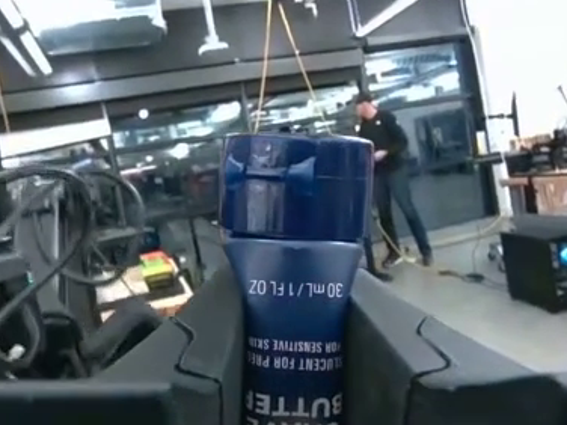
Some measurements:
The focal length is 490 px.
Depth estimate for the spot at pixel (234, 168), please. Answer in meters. About 0.091 m.
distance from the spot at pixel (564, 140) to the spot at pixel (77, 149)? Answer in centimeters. About 397.3 cm.
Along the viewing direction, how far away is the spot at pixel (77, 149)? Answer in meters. About 4.395 m.
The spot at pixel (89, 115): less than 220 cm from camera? No.
